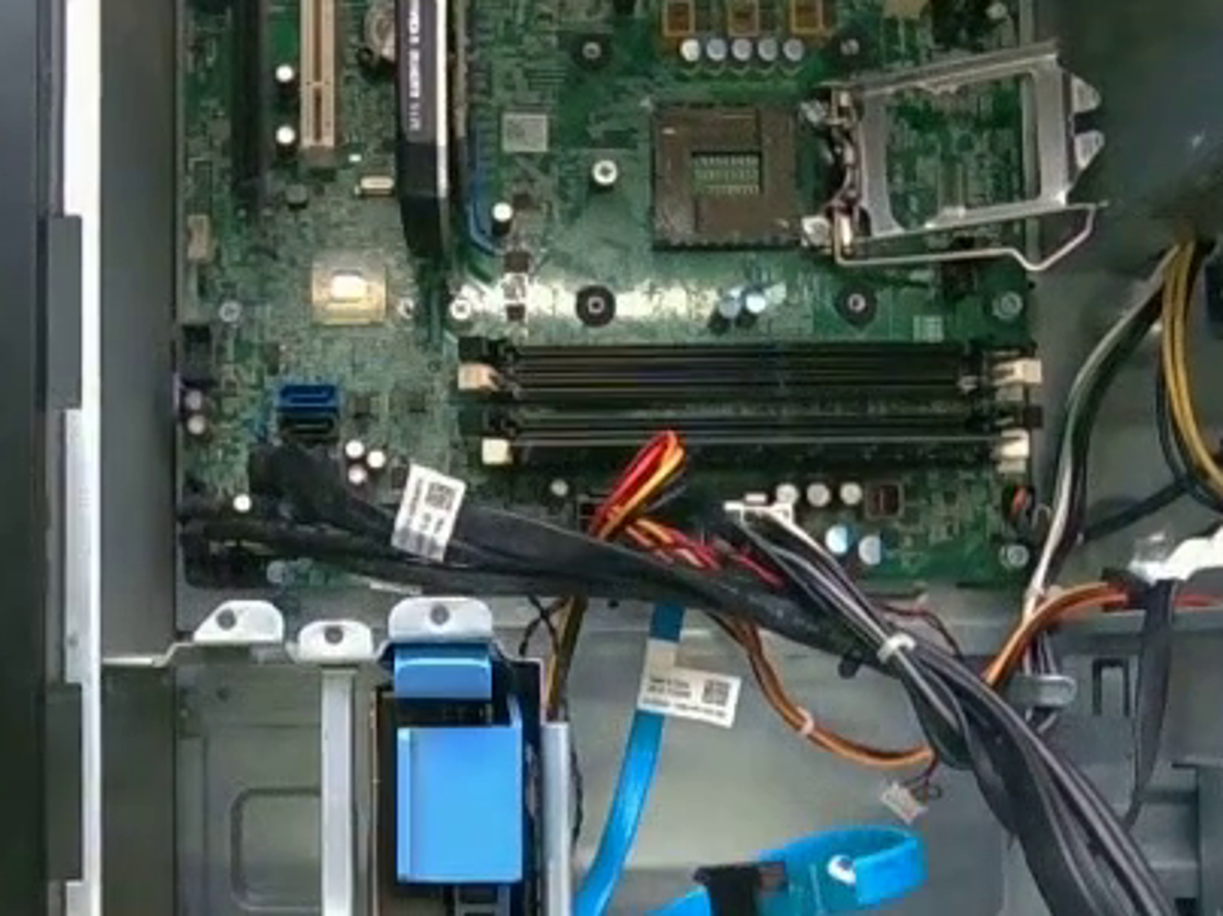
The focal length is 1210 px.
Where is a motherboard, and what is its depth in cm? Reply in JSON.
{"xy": [520, 159], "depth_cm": 35.1}
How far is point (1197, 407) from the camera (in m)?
0.354
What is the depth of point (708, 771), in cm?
36.0
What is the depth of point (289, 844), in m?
0.359
